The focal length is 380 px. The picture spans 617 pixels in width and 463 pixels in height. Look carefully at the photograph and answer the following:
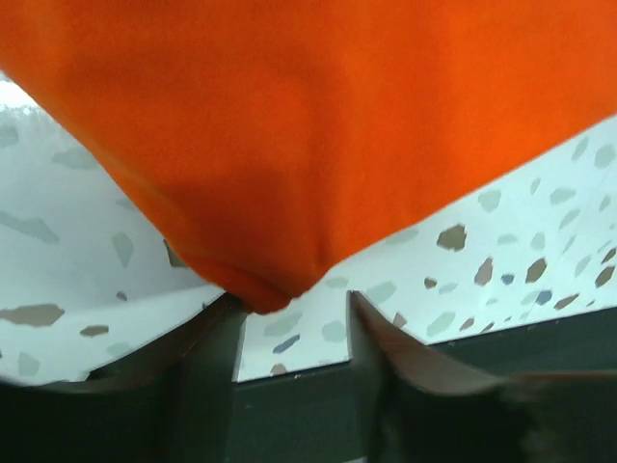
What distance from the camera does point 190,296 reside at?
160 mm

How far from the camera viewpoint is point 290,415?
0.739 feet

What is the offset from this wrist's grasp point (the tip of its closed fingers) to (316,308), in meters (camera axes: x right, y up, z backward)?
(0.009, -0.012, -0.038)

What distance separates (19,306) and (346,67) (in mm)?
144

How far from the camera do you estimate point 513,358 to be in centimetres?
27.4

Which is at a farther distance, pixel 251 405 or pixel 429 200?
pixel 251 405

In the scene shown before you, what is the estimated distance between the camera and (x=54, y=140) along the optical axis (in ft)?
0.37

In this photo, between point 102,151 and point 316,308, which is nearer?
point 102,151

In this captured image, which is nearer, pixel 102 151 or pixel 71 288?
pixel 102 151

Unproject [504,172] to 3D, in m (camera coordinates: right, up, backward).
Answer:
(0.082, 0.027, -0.161)

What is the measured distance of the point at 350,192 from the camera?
0.13 m

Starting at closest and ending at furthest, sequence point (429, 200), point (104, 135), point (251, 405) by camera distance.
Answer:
point (104, 135), point (429, 200), point (251, 405)

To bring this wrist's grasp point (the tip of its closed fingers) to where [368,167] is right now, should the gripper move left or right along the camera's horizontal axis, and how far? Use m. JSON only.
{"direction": "right", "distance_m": 0.027}

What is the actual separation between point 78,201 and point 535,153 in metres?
0.18

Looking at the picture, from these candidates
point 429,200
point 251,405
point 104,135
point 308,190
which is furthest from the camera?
point 251,405

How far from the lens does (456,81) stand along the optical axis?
126 millimetres

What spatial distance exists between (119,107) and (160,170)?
19 mm

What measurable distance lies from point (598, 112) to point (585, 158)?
0.03 metres

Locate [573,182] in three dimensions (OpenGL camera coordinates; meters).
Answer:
(0.134, 0.027, -0.192)

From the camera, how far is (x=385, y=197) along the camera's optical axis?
0.468 ft

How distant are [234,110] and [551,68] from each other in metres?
0.12

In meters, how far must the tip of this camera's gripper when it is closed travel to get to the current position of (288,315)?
0.04

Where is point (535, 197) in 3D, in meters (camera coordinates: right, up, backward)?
(0.112, 0.019, -0.190)

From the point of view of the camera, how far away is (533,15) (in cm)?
12.9

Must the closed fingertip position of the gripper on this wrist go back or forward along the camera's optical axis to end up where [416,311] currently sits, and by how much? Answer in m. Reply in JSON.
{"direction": "forward", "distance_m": 0.065}

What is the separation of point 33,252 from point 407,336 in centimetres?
12.7

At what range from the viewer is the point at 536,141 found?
158mm
